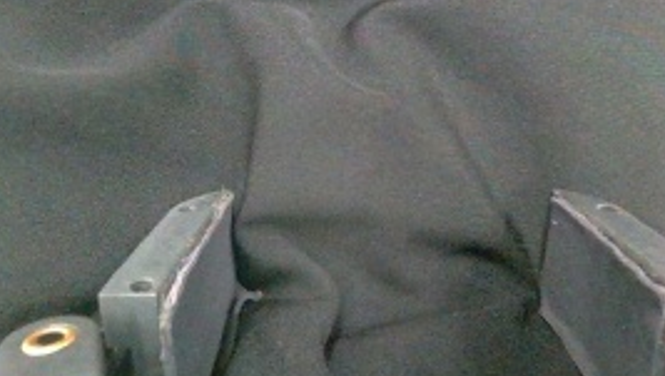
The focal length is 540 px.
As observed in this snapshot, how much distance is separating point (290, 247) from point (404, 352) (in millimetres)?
30

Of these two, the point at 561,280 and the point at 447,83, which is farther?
the point at 447,83

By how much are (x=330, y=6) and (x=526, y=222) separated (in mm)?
77

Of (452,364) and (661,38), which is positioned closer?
(452,364)

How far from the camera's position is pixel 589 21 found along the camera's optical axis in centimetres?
13.5

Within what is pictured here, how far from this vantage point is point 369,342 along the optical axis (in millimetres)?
101

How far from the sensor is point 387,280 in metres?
0.108

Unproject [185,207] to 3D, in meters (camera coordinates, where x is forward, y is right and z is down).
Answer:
(0.098, -0.026, 0.004)

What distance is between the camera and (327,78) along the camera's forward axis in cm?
12.5

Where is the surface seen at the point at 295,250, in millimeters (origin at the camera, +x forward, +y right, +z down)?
(109, -8, 13)

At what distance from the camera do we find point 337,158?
0.115 meters

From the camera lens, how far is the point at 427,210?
0.109 meters

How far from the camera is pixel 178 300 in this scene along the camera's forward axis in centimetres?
7.3

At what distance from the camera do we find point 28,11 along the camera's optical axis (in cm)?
14.4

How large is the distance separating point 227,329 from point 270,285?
0.046ft

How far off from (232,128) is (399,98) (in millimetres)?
39
